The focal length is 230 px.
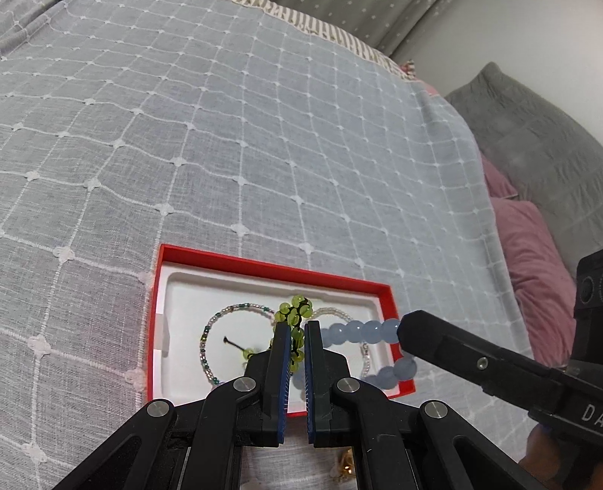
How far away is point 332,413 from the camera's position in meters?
0.071

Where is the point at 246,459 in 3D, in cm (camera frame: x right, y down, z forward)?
(-3.7, 13.6, 14.3)

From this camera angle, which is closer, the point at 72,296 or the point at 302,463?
the point at 72,296

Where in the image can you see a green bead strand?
(295, 320)

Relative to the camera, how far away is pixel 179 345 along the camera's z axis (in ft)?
0.447

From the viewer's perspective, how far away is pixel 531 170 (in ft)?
2.685

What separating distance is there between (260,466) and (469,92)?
5.700 feet

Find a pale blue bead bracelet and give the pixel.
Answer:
(368, 332)

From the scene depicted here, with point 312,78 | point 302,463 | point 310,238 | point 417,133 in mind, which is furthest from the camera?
point 417,133

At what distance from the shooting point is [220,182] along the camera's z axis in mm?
271

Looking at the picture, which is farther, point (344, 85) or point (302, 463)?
point (344, 85)

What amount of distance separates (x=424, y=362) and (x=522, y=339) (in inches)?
14.31

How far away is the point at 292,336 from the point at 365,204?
327 millimetres

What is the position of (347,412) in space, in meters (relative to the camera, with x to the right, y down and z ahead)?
(0.013, 0.047, 0.072)

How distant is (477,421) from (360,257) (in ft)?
0.919

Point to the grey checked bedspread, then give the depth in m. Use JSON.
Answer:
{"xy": [264, 131], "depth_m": 0.381}

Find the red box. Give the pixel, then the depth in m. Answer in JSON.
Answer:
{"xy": [264, 265], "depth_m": 0.171}

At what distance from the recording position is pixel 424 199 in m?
0.557

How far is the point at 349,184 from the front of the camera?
423mm

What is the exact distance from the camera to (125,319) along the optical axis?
0.154 metres

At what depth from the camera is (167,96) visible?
312mm
